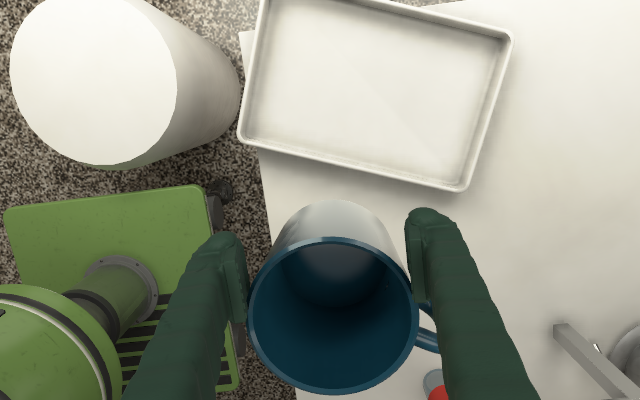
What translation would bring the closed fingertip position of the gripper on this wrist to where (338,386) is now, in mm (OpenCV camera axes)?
(7, 69, -7)

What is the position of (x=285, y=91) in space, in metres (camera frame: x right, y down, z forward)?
(-0.061, -0.193, 0.738)

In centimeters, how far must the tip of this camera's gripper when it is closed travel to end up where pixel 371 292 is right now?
8.9

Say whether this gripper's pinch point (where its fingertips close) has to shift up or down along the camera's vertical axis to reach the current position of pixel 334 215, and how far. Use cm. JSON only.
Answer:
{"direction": "up", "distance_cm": 2.2}

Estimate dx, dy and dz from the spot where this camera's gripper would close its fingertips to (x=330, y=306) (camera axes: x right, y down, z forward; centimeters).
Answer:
(0.5, 4.8, 7.7)

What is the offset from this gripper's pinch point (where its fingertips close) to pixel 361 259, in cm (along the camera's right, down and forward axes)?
(2.7, 1.1, 6.8)

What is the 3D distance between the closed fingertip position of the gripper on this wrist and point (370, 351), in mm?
65

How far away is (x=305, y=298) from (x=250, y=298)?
0.103 m

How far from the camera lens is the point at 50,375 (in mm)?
590

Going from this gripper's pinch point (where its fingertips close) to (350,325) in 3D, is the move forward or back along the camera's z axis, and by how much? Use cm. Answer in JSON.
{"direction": "forward", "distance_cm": 4.9}

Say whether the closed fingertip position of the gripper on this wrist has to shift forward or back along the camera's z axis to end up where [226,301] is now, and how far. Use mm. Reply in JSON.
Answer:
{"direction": "back", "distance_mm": 36}

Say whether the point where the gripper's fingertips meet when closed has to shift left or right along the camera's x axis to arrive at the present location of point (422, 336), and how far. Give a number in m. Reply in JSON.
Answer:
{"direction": "right", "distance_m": 0.053}

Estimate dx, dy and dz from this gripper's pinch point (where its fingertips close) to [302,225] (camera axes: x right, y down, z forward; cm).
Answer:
(-1.3, -1.7, 0.6)

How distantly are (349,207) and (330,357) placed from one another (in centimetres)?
9.4

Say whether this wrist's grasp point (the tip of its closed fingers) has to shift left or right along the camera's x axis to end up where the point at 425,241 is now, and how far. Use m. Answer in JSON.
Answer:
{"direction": "right", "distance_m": 0.045}

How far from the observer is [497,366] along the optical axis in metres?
0.099

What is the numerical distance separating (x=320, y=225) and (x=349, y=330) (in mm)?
90

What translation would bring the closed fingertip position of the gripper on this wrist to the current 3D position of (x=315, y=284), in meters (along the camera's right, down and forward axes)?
(-0.007, 0.031, 0.074)

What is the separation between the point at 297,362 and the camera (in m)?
0.237

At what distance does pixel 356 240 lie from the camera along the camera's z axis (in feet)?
0.667
